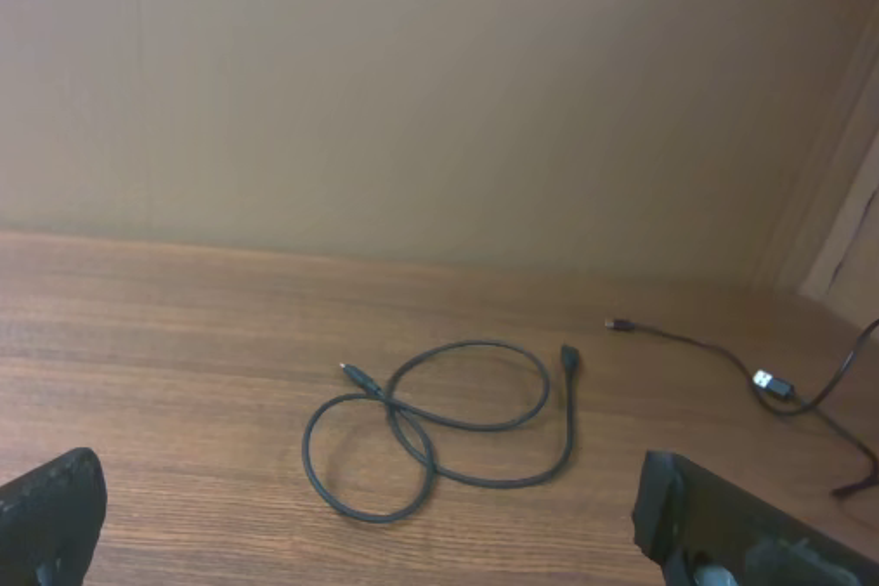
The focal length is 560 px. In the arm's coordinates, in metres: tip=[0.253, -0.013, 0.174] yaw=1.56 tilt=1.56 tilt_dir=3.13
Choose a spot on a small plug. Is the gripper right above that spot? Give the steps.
Small plug: at (356, 375)
Where the gripper would land: below the image
Error right in the image ≈ -0.003 m
Error up in the image ≈ 0.285 m
Image right, in the arm's axes = (cos(yaw), sin(yaw)) = (cos(1.56), sin(1.56)) = (0.011, 1.000)
Image up, in the arm's axes = (-sin(yaw), cos(yaw)) = (-1.000, 0.011)
Move = error right × image right + error up × image up = -0.003 × (0.011, 1.000) + 0.285 × (-1.000, 0.011) = (-0.285, 0.000) m
New position = tip + move = (0.253, -0.013) + (-0.285, 0.000) = (-0.032, -0.013) m
Length of the move = √((-0.285)² + 0.000²) = 0.285 m
Lined up (within 0.02 m)? 0.285 ≥ 0.02, so no
